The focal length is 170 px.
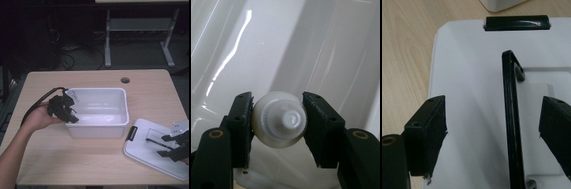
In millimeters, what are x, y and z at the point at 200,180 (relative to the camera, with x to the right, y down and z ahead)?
(-24, 24, 45)

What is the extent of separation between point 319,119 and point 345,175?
25 mm

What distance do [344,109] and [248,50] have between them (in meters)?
0.141

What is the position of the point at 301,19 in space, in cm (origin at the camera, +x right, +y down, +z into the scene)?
(2.1, -9.9, 23.0)

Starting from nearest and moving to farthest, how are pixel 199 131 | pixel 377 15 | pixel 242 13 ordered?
pixel 199 131, pixel 242 13, pixel 377 15

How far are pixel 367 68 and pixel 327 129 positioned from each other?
18.7cm

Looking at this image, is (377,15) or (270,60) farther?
(377,15)

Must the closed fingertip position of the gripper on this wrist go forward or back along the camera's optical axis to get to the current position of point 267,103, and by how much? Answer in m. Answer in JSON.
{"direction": "back", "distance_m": 0.029}

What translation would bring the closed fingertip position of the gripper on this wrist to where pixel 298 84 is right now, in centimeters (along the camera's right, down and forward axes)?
(2.1, -2.0, 10.5)

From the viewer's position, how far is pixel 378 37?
0.244 m

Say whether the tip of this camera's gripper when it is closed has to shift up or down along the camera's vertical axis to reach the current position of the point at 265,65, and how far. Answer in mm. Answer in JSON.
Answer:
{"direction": "up", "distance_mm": 44}

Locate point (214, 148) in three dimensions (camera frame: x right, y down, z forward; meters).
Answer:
(-0.025, 0.019, 0.058)

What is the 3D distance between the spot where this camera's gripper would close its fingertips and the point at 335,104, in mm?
128

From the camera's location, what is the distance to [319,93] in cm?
22.1

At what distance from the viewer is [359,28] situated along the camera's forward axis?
24.1 cm

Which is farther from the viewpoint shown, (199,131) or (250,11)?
(250,11)

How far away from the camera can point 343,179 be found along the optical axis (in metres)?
0.072

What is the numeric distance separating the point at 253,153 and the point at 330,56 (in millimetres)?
155

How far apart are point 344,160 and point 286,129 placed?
0.027 meters

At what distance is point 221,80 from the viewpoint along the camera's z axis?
20.5 cm

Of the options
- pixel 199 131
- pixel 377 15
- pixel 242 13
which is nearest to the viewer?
pixel 199 131

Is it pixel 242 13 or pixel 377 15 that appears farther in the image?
pixel 377 15

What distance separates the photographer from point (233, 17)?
0.711ft

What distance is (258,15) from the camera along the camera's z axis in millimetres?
222

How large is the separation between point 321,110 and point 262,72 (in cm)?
14.2

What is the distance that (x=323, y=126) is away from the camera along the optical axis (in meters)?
0.079

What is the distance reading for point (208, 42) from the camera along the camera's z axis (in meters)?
0.208
